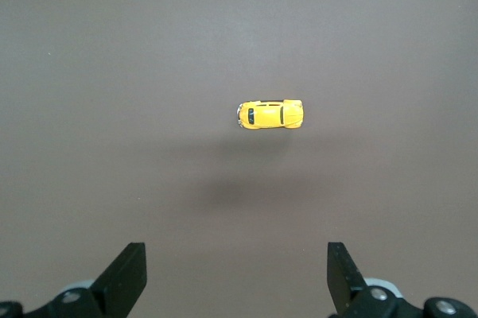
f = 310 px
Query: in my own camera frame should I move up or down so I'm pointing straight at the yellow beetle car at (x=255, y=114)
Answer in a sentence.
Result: Go up.
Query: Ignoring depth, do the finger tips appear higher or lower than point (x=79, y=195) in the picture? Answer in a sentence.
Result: In the picture, the finger tips appear lower than point (x=79, y=195).
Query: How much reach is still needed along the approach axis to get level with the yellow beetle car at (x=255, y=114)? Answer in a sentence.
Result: That'd be 33.6 centimetres.
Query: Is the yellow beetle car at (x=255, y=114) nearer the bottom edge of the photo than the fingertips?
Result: No.
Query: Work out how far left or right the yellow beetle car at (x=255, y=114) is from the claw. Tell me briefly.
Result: 0.8 centimetres right.
